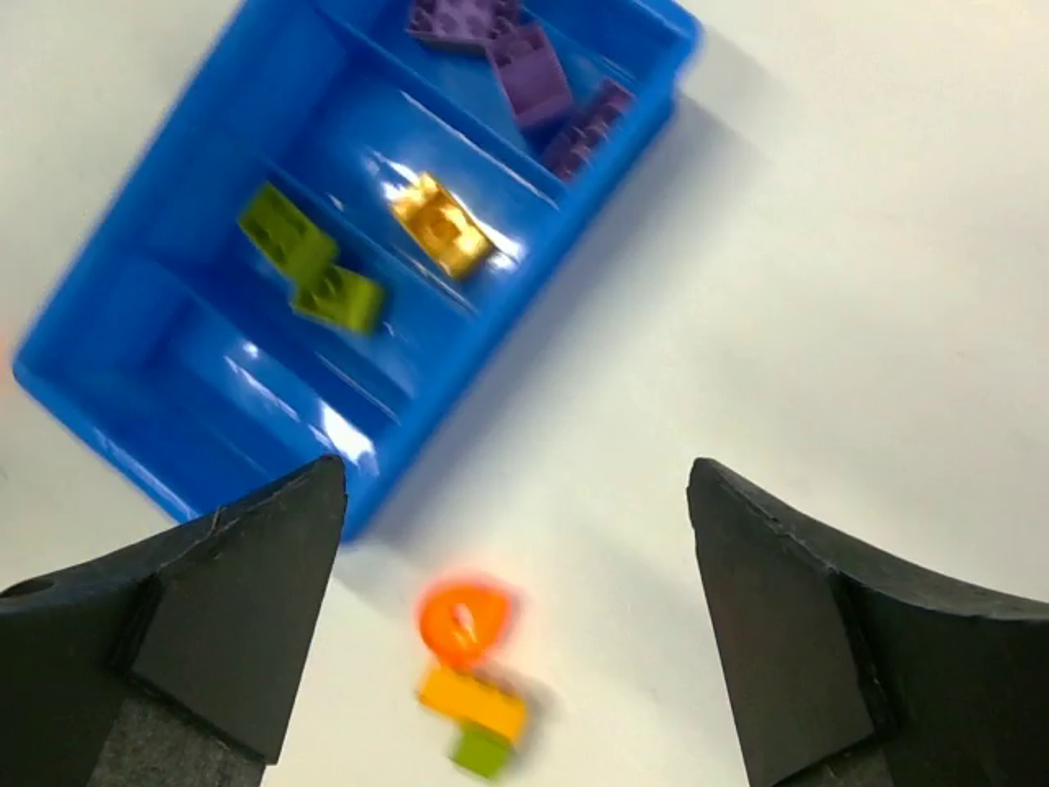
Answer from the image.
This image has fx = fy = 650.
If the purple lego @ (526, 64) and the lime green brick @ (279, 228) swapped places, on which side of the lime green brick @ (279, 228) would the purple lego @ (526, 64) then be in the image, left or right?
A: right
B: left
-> B
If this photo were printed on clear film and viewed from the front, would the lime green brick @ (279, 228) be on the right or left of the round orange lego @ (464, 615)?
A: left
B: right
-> A
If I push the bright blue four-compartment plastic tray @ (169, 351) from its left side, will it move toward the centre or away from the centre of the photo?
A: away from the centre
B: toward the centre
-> B
